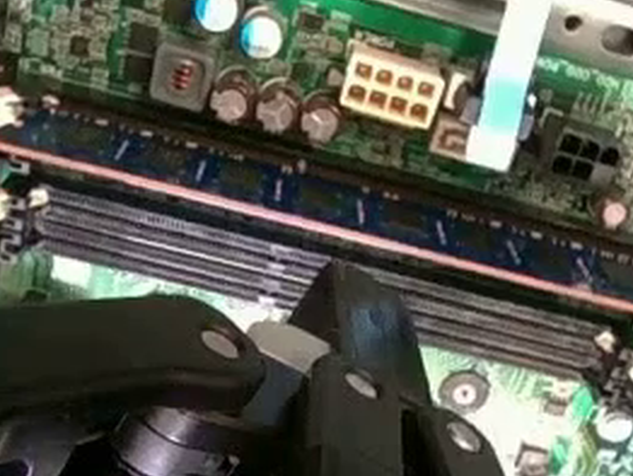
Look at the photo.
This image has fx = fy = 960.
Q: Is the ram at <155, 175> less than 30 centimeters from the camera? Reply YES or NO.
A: YES.
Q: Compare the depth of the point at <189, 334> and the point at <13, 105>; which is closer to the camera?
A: I'd say the point at <189, 334>.
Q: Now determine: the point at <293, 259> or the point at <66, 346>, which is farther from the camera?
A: That's the point at <293, 259>.
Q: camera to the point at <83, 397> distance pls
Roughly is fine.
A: 9 centimeters.
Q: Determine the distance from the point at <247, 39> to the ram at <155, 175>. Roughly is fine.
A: They're about 3 centimeters apart.
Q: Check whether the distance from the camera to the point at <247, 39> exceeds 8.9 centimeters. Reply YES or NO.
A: YES.
